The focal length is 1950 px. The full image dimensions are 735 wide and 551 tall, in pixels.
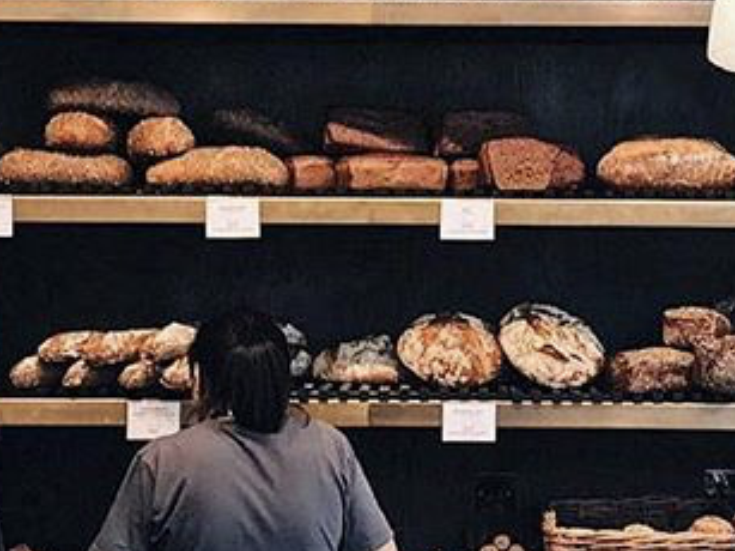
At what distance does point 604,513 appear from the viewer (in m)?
4.11

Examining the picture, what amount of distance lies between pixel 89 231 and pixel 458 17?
1.04m

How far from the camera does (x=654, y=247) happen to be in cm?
439

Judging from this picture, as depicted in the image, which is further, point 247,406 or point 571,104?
point 571,104

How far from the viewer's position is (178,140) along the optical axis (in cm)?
413

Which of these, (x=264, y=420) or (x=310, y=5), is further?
(x=310, y=5)

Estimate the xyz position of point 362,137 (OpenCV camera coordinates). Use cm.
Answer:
(-1, -29, 414)

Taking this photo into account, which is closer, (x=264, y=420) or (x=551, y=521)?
(x=264, y=420)

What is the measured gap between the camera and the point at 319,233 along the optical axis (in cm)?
443

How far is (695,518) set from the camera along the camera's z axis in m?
4.12

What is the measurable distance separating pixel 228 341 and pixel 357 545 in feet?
1.46

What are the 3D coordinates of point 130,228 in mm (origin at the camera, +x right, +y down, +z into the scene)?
(-535, -106, 4450)

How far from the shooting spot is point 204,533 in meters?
3.35

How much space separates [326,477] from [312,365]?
84cm

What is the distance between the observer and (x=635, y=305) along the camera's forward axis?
4.40 m

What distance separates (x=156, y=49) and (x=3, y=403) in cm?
92

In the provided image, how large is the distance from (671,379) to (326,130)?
0.91 metres

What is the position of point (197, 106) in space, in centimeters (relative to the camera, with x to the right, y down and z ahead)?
(-39, -38, 446)

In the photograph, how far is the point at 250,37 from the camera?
14.5ft

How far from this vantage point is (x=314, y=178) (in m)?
4.09

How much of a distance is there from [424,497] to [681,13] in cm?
125
